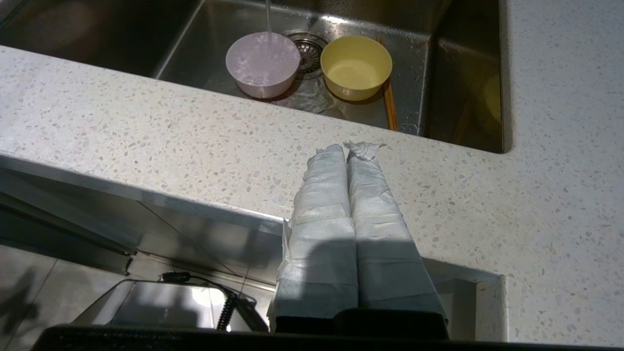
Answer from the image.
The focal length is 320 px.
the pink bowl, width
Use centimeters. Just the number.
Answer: 12.1
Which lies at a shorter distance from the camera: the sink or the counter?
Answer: counter
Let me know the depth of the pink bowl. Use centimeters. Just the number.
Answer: 52.7
